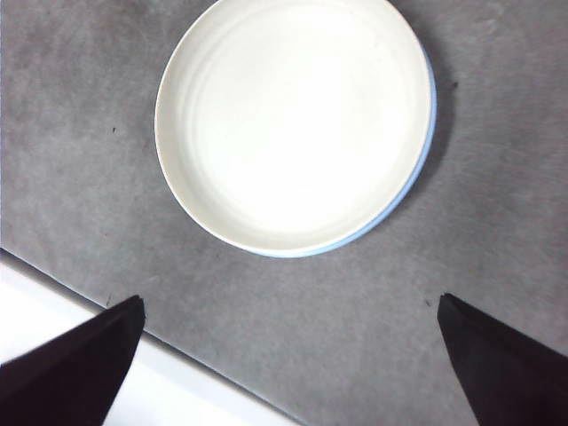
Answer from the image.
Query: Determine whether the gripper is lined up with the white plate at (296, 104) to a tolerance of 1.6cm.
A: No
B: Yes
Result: A
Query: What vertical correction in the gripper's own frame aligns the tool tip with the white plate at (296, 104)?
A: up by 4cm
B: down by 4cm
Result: A
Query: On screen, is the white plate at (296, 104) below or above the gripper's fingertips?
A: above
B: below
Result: A
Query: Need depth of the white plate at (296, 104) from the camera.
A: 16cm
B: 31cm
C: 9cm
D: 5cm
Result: B
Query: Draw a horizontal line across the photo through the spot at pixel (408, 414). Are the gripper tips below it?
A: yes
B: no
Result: B
